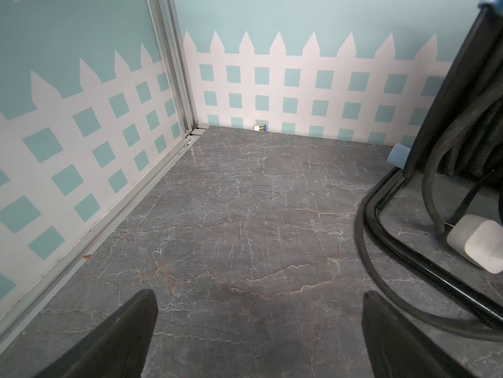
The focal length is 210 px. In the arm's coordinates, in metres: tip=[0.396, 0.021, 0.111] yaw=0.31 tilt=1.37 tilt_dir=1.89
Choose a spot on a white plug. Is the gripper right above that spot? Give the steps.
White plug: at (483, 245)
Spot straight below the gripper: (258, 369)
Offset right in the picture ~ 0.209 m
Offset up in the picture ~ 0.076 m
Picture right, in the arm's axes = (cos(yaw), sin(yaw)) = (cos(0.31), sin(0.31)) = (0.952, 0.305)
Picture up, in the arm's axes = (-sin(yaw), cos(yaw)) = (-0.305, 0.952)
Move = offset right * picture right + offset up * picture up = 0.209 * (0.952, 0.305) + 0.076 * (-0.305, 0.952) = (0.176, 0.136) m
Target = tip + move = (0.396, 0.021) + (0.176, 0.136) = (0.572, 0.157) m
Distance to move = sqrt(0.176**2 + 0.136**2) = 0.222 m
Lined up (within 0.02 m)? 0.222 >= 0.02, so no
